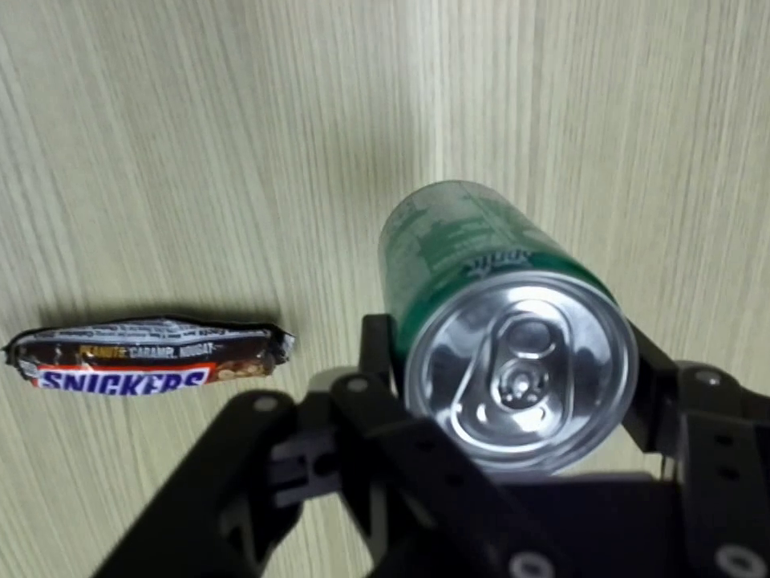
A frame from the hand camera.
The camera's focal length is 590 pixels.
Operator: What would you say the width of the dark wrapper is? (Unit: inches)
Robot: A gripper closing on the dark wrapper needs an opening of about 1.4 inches.
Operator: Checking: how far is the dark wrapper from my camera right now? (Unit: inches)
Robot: By my estimate, the dark wrapper is 10.9 inches from the camera.
